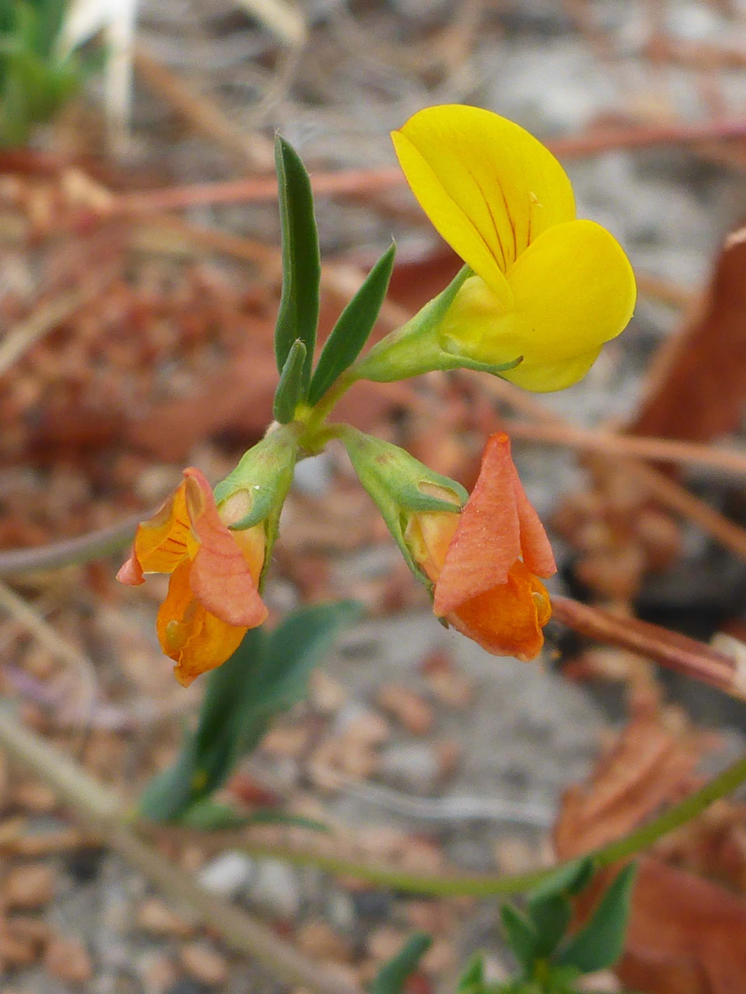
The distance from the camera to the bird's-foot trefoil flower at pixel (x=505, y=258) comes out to 79 millimetres.
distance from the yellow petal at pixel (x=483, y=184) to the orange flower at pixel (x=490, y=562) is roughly 20 millimetres
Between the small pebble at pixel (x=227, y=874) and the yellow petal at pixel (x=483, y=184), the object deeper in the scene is the small pebble.
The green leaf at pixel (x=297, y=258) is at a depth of 79 millimetres.
